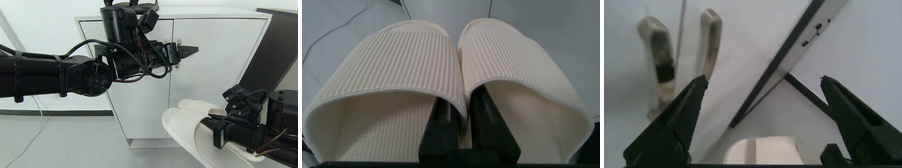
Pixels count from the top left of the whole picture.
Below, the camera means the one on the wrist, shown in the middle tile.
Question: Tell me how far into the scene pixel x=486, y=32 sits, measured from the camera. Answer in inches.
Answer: 5.5 inches

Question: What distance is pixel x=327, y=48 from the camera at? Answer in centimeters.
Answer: 98.8 centimeters

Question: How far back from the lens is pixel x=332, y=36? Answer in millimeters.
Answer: 1032 millimeters

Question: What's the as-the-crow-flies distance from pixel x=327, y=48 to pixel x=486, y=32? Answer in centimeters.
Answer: 120.3 centimeters

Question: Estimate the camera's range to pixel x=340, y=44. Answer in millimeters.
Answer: 986 millimeters

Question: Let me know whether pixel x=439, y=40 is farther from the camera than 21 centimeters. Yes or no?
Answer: no

